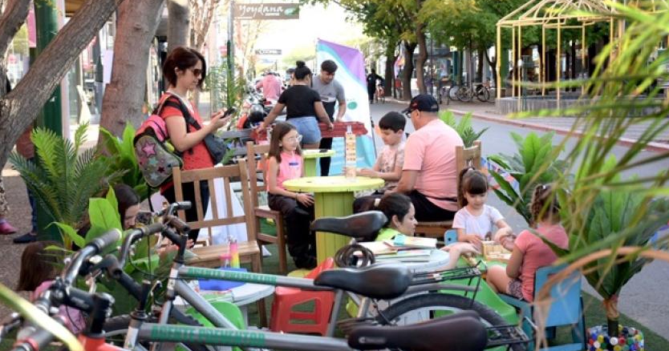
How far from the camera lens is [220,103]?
60.0 feet

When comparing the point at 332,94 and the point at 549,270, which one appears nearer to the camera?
the point at 549,270

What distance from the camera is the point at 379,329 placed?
258 centimetres

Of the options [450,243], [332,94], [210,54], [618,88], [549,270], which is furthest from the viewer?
[210,54]

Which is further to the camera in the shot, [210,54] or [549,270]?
[210,54]

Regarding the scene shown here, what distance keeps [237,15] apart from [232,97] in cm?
1278

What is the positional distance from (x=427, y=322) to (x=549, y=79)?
49513mm

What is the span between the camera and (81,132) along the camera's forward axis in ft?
23.8

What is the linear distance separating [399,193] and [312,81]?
811 centimetres

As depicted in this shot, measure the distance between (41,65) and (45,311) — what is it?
12.1 feet

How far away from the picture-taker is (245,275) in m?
3.49

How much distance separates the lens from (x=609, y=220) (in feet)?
16.2

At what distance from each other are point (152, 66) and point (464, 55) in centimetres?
3964

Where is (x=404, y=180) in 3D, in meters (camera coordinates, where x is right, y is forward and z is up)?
(0.56, 7.49, -0.04)

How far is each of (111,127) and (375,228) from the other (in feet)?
18.0

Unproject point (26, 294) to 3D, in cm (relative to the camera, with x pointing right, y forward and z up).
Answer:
(-210, 646, -81)

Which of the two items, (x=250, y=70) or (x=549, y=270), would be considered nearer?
(x=549, y=270)

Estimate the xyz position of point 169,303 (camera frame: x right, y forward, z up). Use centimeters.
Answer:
(-64, 366, -50)

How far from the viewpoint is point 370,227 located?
4336 millimetres

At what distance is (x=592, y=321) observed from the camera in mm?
6510

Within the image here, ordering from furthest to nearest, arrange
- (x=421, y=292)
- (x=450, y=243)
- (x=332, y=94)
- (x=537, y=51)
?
(x=537, y=51), (x=332, y=94), (x=450, y=243), (x=421, y=292)

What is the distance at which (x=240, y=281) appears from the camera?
11.5 feet

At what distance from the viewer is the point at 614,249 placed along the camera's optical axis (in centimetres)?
105
